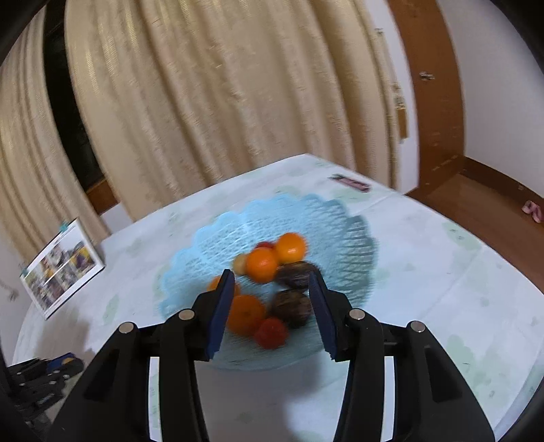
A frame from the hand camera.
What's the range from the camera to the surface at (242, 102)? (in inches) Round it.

It's 23 inches away.

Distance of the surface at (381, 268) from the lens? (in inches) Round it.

About 8 inches.

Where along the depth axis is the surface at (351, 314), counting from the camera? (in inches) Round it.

Around 3 inches.

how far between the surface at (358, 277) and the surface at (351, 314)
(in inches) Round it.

The distance is about 4 inches.

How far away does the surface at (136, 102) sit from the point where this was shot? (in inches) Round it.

Its depth is about 18 inches.

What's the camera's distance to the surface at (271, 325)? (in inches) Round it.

It's 6 inches away.

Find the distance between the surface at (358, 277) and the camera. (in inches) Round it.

Estimated at 6 inches.

